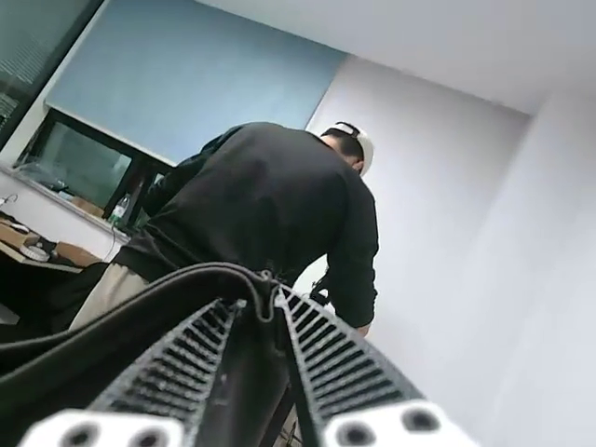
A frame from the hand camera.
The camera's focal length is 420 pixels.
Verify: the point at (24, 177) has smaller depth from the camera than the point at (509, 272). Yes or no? No.
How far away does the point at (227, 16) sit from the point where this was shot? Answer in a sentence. It's about 2.35 m away.
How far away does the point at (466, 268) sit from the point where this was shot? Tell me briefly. 1.73 m or so.
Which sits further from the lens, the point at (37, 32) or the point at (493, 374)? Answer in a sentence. The point at (37, 32) is further away.
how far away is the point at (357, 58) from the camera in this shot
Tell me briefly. Depth: 2.19 m.
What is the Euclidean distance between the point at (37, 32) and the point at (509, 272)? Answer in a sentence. It's about 2.47 m.
